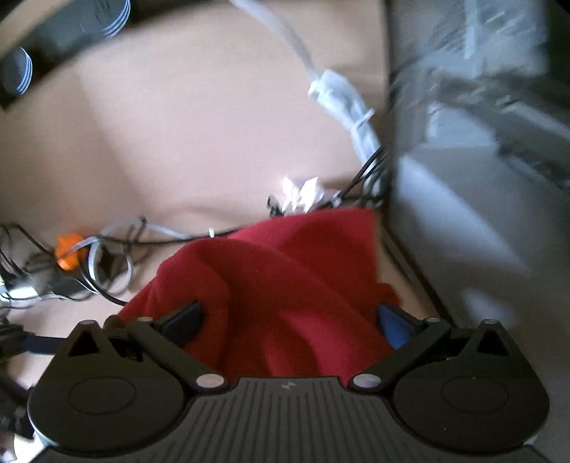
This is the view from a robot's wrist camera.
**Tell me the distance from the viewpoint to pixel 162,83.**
21.6 cm

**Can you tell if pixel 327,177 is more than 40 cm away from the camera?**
No

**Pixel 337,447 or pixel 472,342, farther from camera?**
Pixel 472,342

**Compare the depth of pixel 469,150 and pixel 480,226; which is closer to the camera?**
Pixel 480,226

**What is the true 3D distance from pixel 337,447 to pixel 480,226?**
19.8 cm

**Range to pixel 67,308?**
27.8 cm

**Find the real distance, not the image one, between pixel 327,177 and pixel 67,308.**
39.3 cm

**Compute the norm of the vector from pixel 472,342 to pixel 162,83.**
30.3 cm

